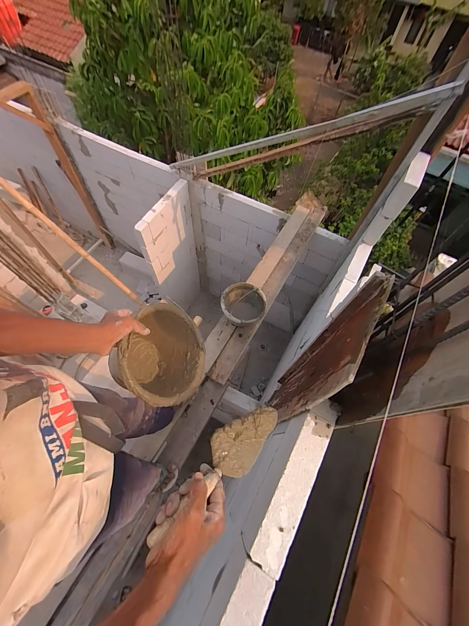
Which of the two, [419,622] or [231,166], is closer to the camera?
[419,622]

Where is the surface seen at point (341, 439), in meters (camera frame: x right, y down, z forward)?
(0.701, 0.835, 1.694)

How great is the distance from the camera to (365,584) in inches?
28.77

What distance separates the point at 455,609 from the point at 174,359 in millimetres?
1090

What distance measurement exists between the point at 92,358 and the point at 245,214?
1642mm

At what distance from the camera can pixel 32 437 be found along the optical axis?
294 mm

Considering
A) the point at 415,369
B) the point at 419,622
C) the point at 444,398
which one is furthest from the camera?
the point at 419,622

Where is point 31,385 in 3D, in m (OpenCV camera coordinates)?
(-0.237, 0.085, 0.300)

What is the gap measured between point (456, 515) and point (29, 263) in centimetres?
210.7

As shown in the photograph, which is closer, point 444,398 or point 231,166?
point 444,398

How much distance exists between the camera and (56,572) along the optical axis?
0.316 meters

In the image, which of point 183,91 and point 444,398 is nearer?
point 444,398

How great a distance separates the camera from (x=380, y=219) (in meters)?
1.403

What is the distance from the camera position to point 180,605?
1.122m

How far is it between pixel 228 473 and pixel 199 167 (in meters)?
2.233

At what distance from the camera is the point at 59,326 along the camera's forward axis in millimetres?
451

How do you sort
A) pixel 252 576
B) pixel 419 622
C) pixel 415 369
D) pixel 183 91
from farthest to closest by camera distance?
pixel 183 91 > pixel 419 622 > pixel 252 576 > pixel 415 369

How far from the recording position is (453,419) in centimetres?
116.6

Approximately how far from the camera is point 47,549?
298mm

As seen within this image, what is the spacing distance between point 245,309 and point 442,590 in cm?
131.4

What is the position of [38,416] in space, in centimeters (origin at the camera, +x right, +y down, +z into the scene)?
(-23.5, 12.4, 30.8)

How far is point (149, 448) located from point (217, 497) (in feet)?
2.739

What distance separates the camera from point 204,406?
1374mm
